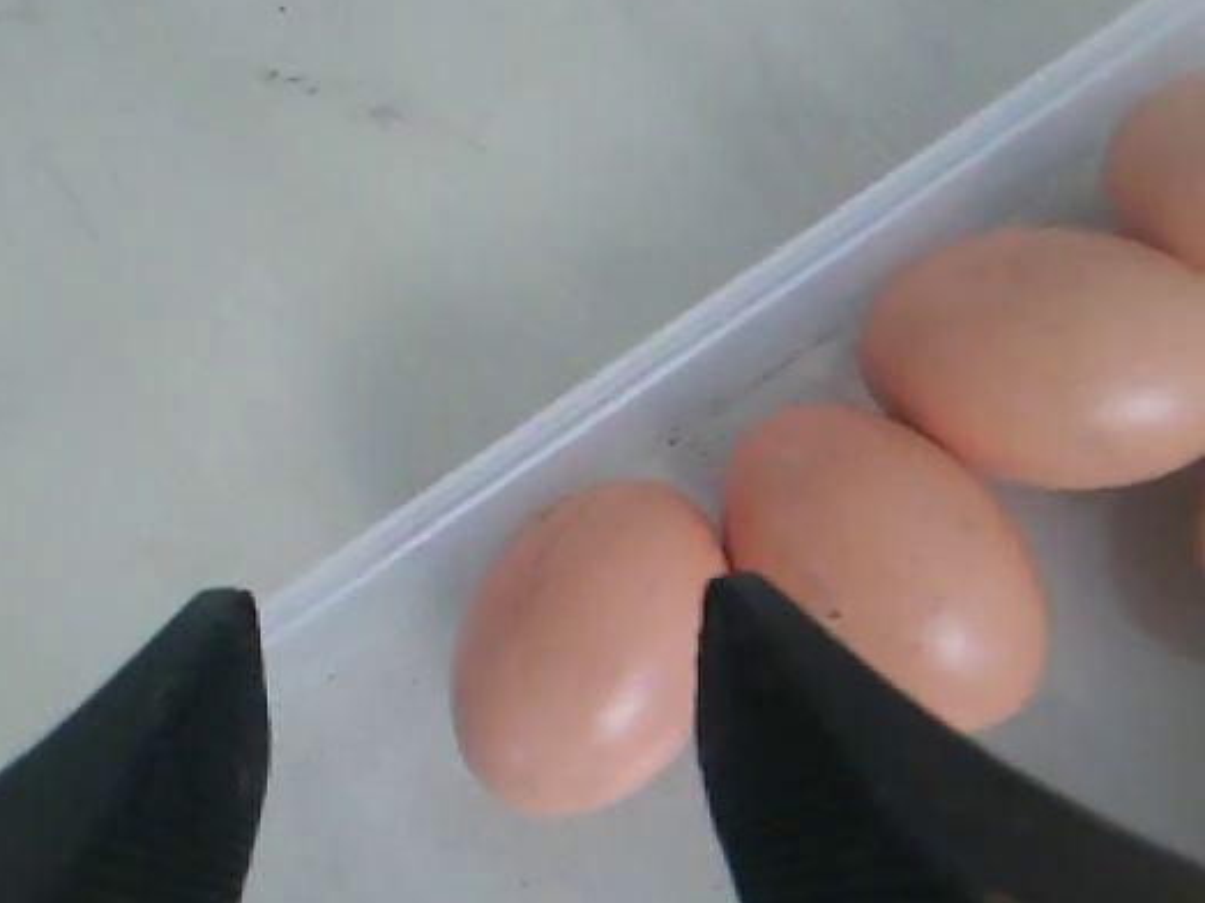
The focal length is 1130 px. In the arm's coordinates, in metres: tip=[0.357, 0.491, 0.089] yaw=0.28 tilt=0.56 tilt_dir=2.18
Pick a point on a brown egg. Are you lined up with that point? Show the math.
Brown egg: pixel (581, 648)
Spot straight below the gripper: (542, 625)
Offset right in the image ~ 0.006 m
Offset up in the image ~ -0.004 m
Image right, in the arm's axes = (cos(yaw), sin(yaw)) = (cos(0.28), sin(0.28)) = (0.961, 0.276)
Image up, in the arm's axes = (-sin(yaw), cos(yaw)) = (-0.276, 0.961)
Move = offset right * image right + offset up * image up = 0.006 * (0.961, 0.276) + (-0.004) * (-0.276, 0.961) = (0.007, -0.002) m
Goal = tip + move = (0.357, 0.491) + (0.007, -0.002) = (0.364, 0.489) m
Distance to move = sqrt(0.007**2 + (-0.002)**2) = 0.007 m
Lined up (within 0.02 m)? 0.007 < 0.02, so yes
